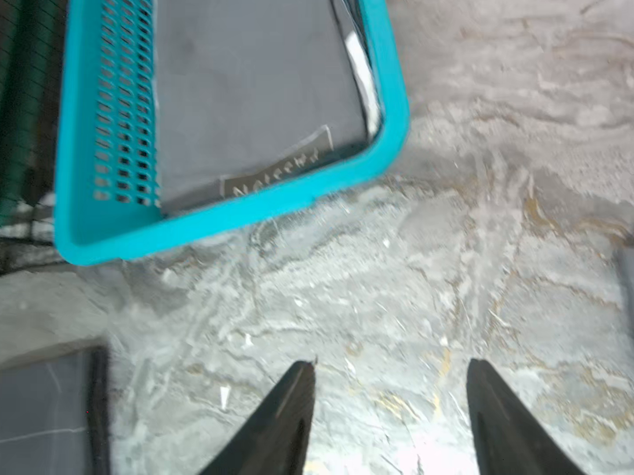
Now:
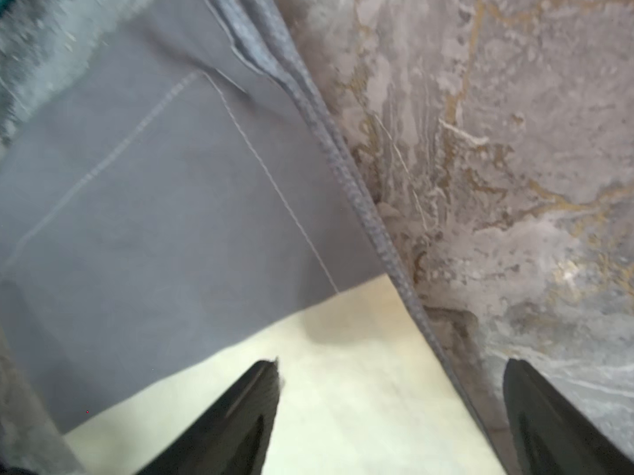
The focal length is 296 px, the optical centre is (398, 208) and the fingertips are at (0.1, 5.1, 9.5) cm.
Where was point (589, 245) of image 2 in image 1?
[553, 389]
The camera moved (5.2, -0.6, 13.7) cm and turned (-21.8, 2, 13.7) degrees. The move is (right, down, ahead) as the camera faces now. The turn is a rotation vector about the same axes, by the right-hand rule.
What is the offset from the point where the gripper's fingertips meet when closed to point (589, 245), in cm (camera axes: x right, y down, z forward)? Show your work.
In image 1: (553, 389)
Lens distortion: small
Without the rotation = (553, 389) rotated by (21.8, -2, -13.7) degrees = (544, 224)
Parallax in x = 544 - 589 = -45 px
Pixels from centre = 544 - 398 = 146 px
Depth = (focal length * move right - pixels from centre * move ahead) / parallax = (296 * 5.2 - 146 * 13.7) / (-45) = (1539.2 - 2000.2) / (-45) = -461 / (-45) = 10.2 cm
Right of the camera = (x - centre x) * depth / focal length = (589 - 398) * 10.2 / 296 = 6.6 cm
Down from the camera = (y - centre y) * depth / focal length = (245 - 208) * 10.2 / 296 = 1.3 cm
From the fingertips = (right, down, depth) - fingertips = (6.6, 1.3, 10.2) - (0.1, 5.1, 9.5) = (6.5, -3.8, 0.7) cm
Between the fingers? no
